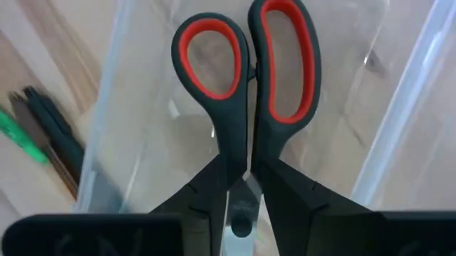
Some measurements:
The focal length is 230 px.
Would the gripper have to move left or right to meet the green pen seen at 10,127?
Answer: left
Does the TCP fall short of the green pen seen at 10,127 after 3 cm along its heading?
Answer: yes
